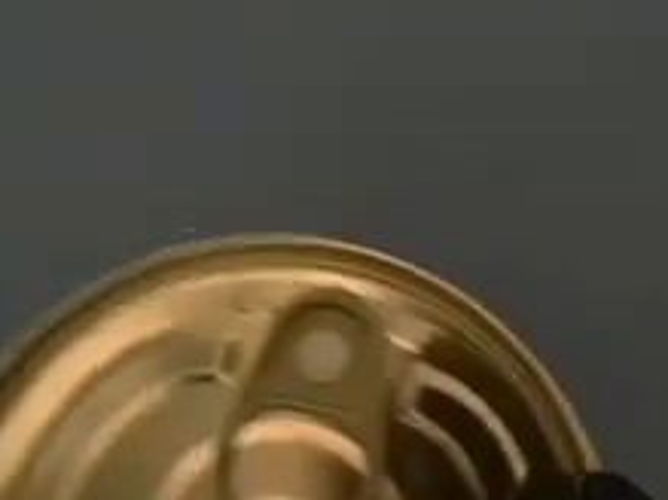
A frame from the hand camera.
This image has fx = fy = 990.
The point at <599, 166> appears at a camera distance of 6.9 inches.
The 3D distance between the point at <309, 346> and the gold-lidded tin located at <245, 480> comes to 0.8 inches.
The point at <74, 35> and the gold-lidded tin located at <245, 480> differ in depth, and the closer of them is the gold-lidded tin located at <245, 480>.
Of the point at <587, 269> and the point at <309, 346>, the lower depth value goes to the point at <309, 346>.
